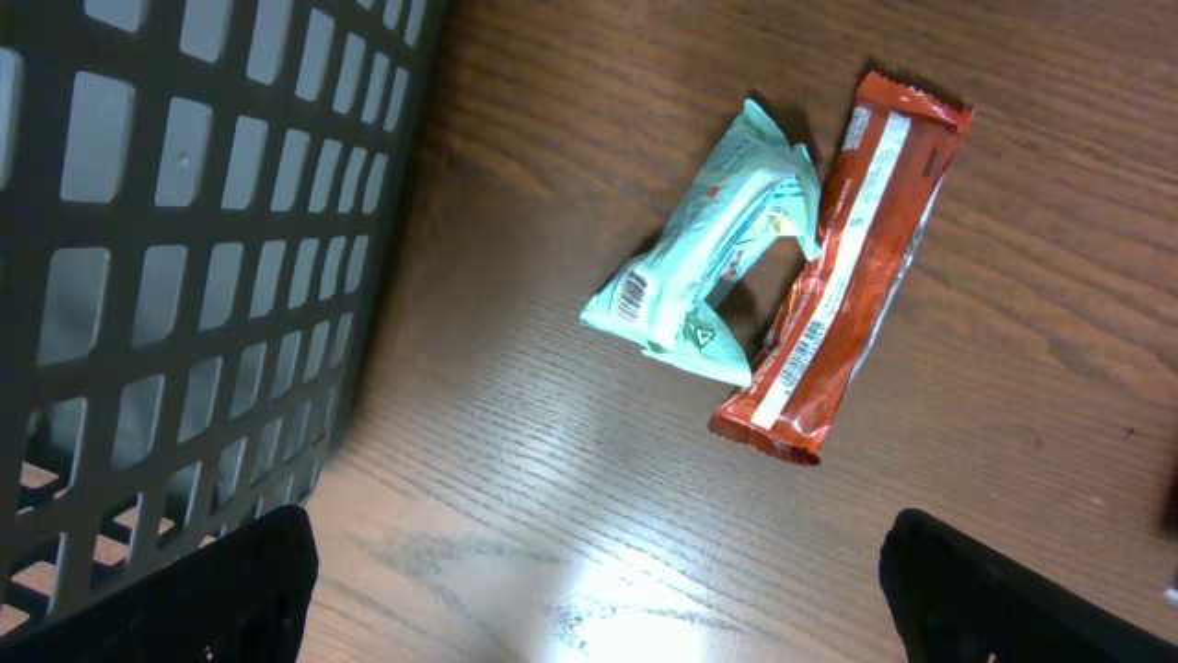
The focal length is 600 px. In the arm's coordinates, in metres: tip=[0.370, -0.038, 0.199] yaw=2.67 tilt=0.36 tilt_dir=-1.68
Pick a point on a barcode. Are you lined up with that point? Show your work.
Barcode: pixel (632, 284)
Where the gripper would land: (646, 350)
Gap right in the image ≈ -0.006 m
Gap up in the image ≈ 0.035 m
Image right, in the arm's axes = (cos(yaw), sin(yaw)) = (cos(2.67), sin(2.67)) = (-0.891, 0.454)
Image up, in the arm's axes = (-sin(yaw), cos(yaw)) = (-0.454, -0.891)
Move = gap right * image right + gap up * image up = -0.006 * (-0.891, 0.454) + 0.035 * (-0.454, -0.891) = (-0.011, -0.034) m
New position = tip + move = (0.370, -0.038) + (-0.011, -0.034) = (0.359, -0.072) m
Length of the move = sqrt((-0.011)^2 + (-0.034)^2) = 0.036 m
Lined up (within 0.02 m)? 0.036 >= 0.02, so no
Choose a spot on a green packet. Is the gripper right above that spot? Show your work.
Green packet: pixel (750, 201)
Where the gripper would land: (646, 350)
Gap right in the image ≈ 0.042 m
Gap up in the image ≈ 0.070 m
Image right, in the arm's axes = (cos(yaw), sin(yaw)) = (cos(2.67), sin(2.67)) = (-0.891, 0.454)
Image up, in the arm's axes = (-sin(yaw), cos(yaw)) = (-0.454, -0.891)
Move = gap right * image right + gap up * image up = 0.042 * (-0.891, 0.454) + 0.070 * (-0.454, -0.891) = (-0.069, -0.043) m
New position = tip + move = (0.370, -0.038) + (-0.069, -0.043) = (0.301, -0.081) m
Length of the move = sqrt((-0.069)^2 + (-0.043)^2) = 0.081 m
Lined up (within 0.02 m)? 0.081 >= 0.02, so no
